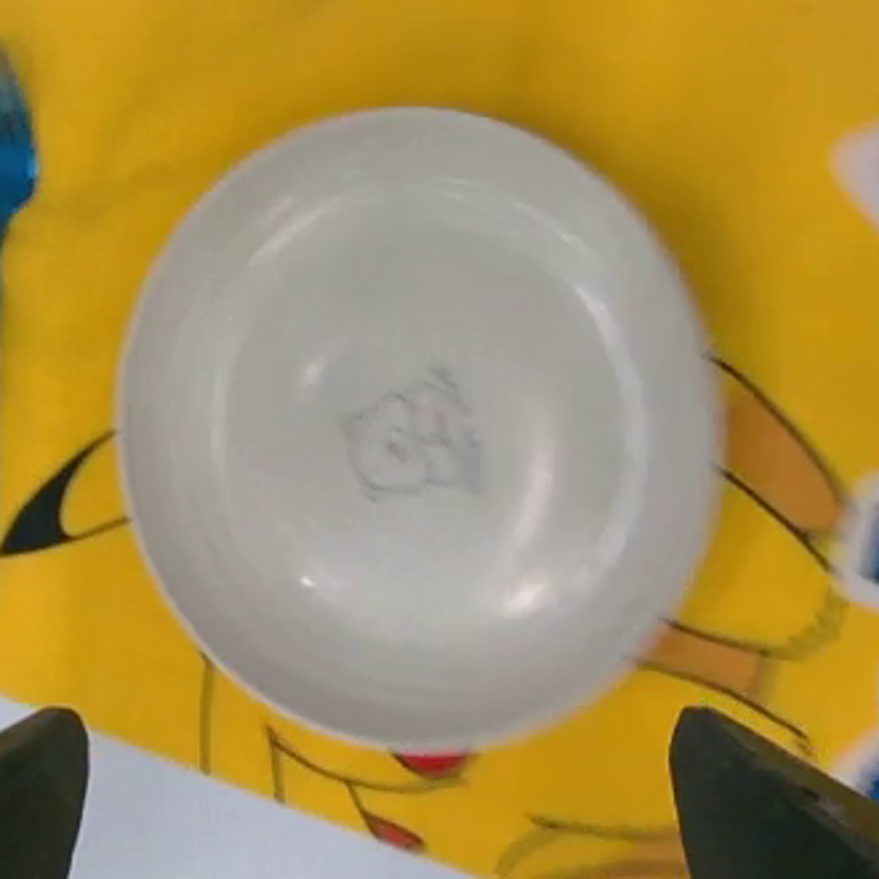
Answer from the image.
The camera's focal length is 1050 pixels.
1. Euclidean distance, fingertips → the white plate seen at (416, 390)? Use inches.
approx. 8.3 in
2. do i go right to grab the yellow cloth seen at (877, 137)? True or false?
true
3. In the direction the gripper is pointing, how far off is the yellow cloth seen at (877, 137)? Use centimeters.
approx. 19.6 cm
